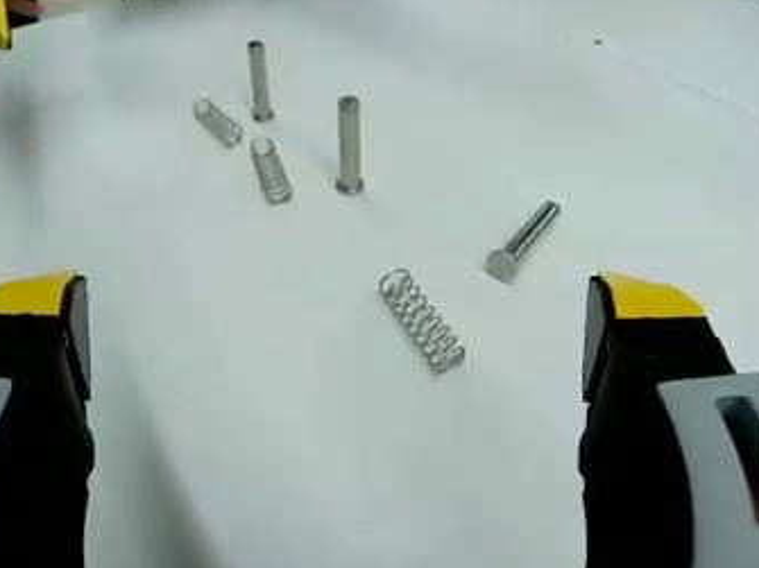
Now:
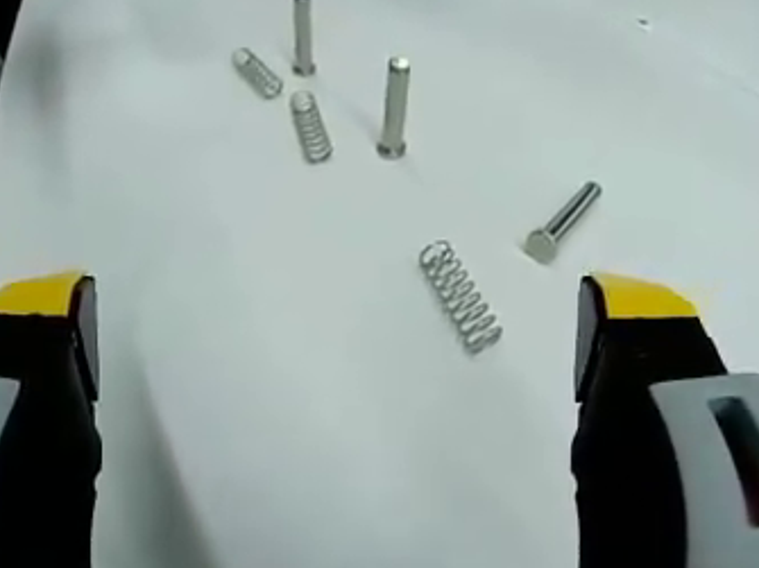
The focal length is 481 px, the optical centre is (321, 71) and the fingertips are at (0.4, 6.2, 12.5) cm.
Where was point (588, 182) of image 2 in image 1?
[546, 201]
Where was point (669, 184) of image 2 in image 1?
[629, 195]
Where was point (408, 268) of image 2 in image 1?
[369, 297]
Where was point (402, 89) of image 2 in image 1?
[354, 126]
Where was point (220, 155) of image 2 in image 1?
[186, 201]
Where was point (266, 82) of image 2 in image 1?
[226, 130]
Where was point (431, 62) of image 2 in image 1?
[386, 101]
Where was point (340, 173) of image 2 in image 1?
[301, 212]
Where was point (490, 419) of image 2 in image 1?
[461, 435]
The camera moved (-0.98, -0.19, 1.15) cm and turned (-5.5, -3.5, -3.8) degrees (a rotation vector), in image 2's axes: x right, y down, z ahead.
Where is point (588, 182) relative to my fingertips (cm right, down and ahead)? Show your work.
Match in image 1: (546, 201)
Lens distortion: too large to triangulate
Depth by eye ≈ 22.9 cm
Right of the camera ≈ 14.6 cm
Down from the camera ≈ 6.0 cm
Offset = (right, down, depth) - fingertips = (14.6, 6.0, 22.9) - (0.4, 6.2, 12.5) = (14.2, -0.2, 10.4) cm
Would closing now pinch that exact spot? no
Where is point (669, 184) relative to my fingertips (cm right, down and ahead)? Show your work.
Match in image 1: (629, 195)
Lens distortion: too large to triangulate
Depth by eye ≈ 22.7 cm
Right of the camera ≈ 20.8 cm
Down from the camera ≈ 6.8 cm
Offset = (right, down, depth) - fingertips = (20.8, 6.8, 22.7) - (0.4, 6.2, 12.5) = (20.4, 0.6, 10.2) cm
Would closing now pinch that exact spot? no
